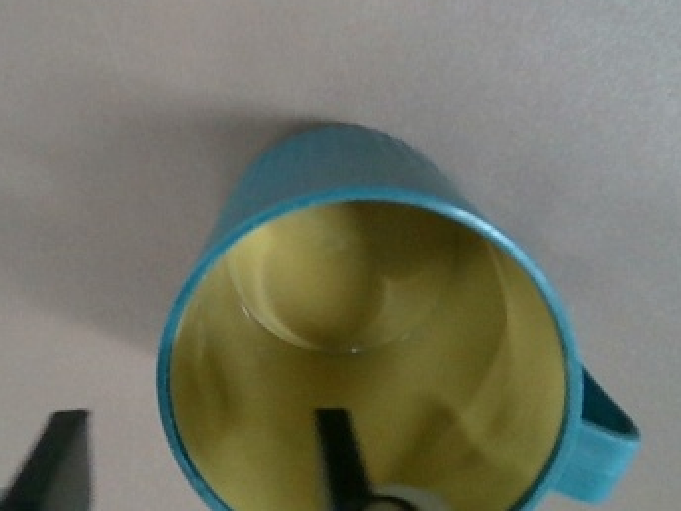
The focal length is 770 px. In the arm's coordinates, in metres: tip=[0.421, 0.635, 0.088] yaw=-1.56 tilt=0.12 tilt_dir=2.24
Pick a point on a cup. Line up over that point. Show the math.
Cup: pixel (349, 284)
Where the gripper would land: (199, 446)
Gap right in the image ≈ 0.035 m
Gap up in the image ≈ 0.012 m
Image right, in the arm's axes = (cos(yaw), sin(yaw)) = (cos(-1.56), sin(-1.56)) = (0.011, -1.000)
Image up, in the arm's axes = (-sin(yaw), cos(yaw)) = (1.000, 0.011)
Move = gap right * image right + gap up * image up = 0.035 * (0.011, -1.000) + 0.012 * (1.000, 0.011) = (0.012, -0.035) m
New position = tip + move = (0.421, 0.635) + (0.012, -0.035) = (0.433, 0.600) m
Distance to move = sqrt(0.012^2 + (-0.035)^2) = 0.037 m
Lined up before moving (within 0.02 m)? 0.037 >= 0.02, so no
